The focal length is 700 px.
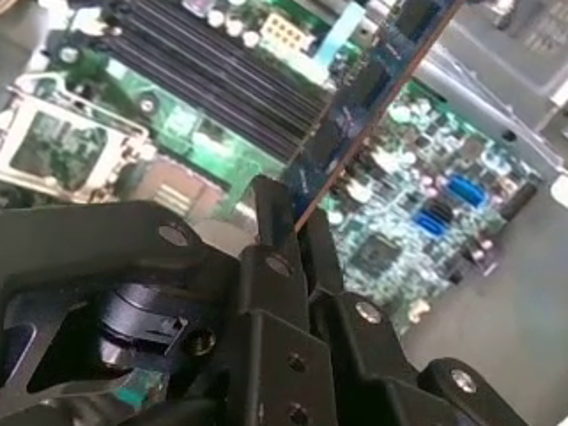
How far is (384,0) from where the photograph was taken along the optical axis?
34.6cm

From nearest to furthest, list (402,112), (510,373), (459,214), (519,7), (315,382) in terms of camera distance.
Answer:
(315,382)
(519,7)
(510,373)
(402,112)
(459,214)

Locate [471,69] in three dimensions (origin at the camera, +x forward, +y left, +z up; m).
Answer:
(0.288, -0.076, 0.058)

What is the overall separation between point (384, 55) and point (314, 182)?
1.19 inches

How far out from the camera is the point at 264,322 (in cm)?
9.6

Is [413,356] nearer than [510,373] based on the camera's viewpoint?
No

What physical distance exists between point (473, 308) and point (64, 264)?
1.039 ft

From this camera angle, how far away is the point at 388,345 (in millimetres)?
116

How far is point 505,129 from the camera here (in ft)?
1.216

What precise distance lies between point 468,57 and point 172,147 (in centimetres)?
15.0

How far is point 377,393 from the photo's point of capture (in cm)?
9.6

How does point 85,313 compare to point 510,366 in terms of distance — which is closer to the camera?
point 85,313

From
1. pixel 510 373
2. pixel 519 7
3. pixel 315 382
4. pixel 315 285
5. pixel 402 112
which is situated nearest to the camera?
pixel 315 382

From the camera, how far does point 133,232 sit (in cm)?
10.6

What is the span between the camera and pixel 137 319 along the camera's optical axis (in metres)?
0.105

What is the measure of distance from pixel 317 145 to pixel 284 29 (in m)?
0.183

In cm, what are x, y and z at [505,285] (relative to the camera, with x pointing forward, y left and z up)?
(36.3, -11.4, -3.8)

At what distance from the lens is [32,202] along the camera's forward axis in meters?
0.368

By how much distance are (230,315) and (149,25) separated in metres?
0.249

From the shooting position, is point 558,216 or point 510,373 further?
point 558,216

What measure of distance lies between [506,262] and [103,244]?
0.308 metres

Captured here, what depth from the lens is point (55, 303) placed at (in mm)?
90

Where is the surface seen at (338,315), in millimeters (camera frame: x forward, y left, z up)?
(119, -9, -17)
